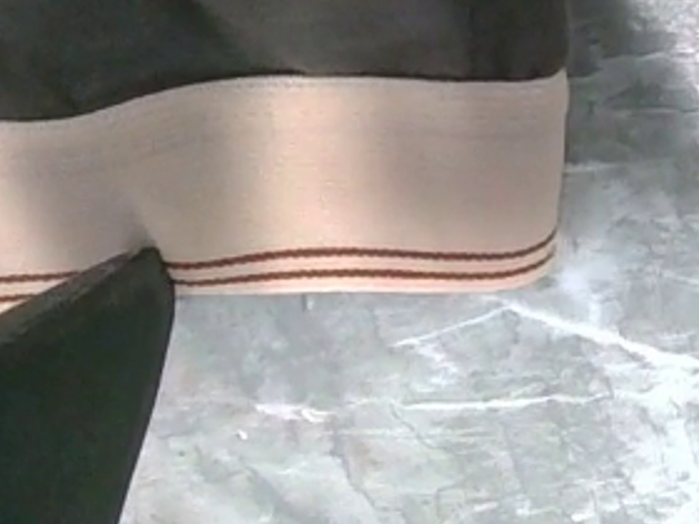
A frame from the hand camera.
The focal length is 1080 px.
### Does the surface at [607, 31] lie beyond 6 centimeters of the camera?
yes

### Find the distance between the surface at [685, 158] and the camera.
15.4 centimeters from the camera.

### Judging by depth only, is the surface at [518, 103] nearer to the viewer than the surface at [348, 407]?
yes

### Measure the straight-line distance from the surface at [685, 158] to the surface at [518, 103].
Straight line: 3.1 centimeters.

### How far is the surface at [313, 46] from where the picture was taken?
Maybe 13.8 centimeters.

